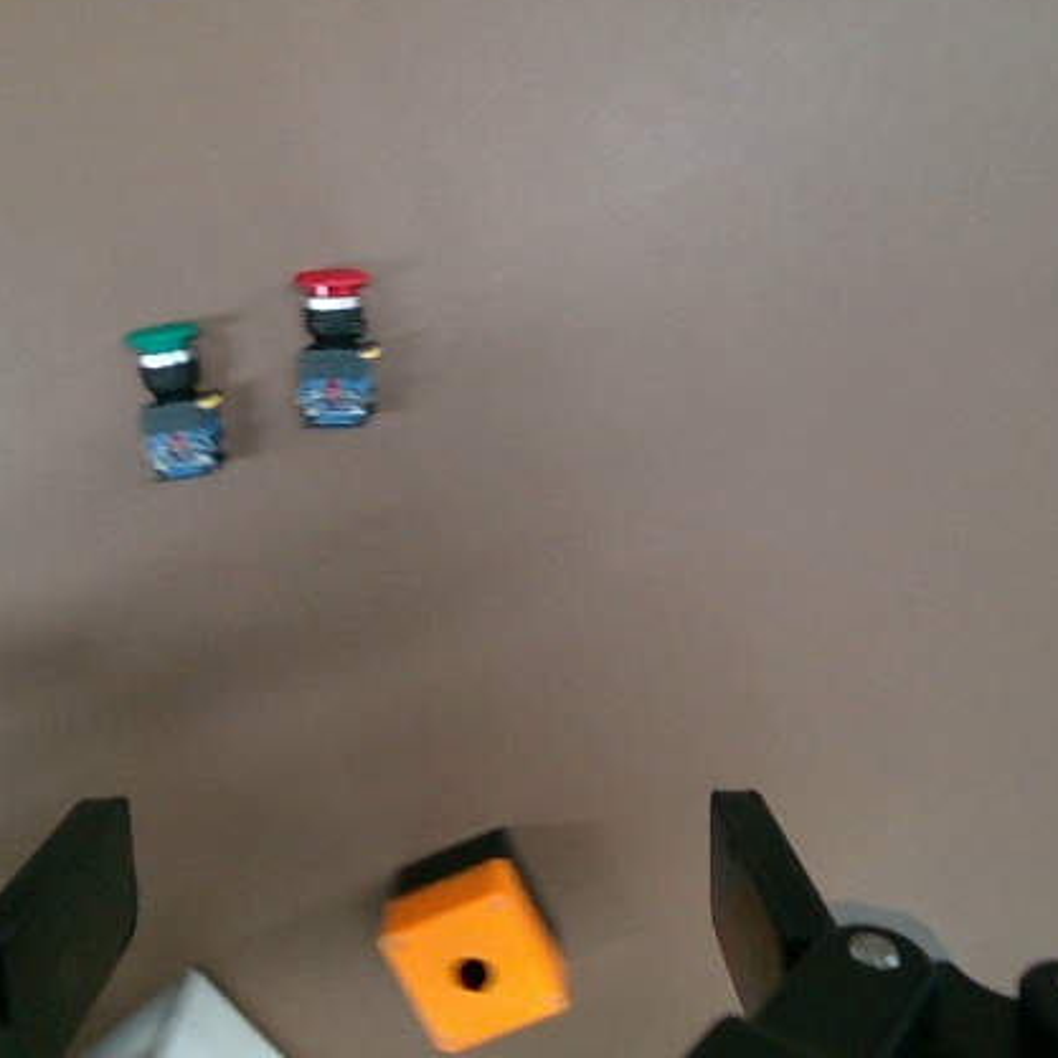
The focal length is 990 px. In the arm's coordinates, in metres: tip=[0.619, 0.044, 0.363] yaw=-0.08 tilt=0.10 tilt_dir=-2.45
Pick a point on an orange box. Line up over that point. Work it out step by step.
Orange box: pixel (468, 942)
Where the gripper would land: (508, 439)
Offset right in the image ≈ -0.020 m
Offset up in the image ≈ -0.260 m
Image right, in the arm's axes = (cos(yaw), sin(yaw)) = (cos(-0.08), sin(-0.08)) = (0.997, -0.080)
Image up, in the arm's axes = (-sin(yaw), cos(yaw)) = (0.080, 0.997)
Move = offset right · image right + offset up · image up = -0.020 · (0.997, -0.080) + (-0.260) · (0.080, 0.997) = (-0.041, -0.258) m
New position = tip + move = (0.619, 0.044) + (-0.041, -0.258) = (0.578, -0.214) m
Length of the move = √((-0.041)² + (-0.258)²) = 0.261 m
Lined up already (within 0.02 m)? 0.261 ≥ 0.02, so no
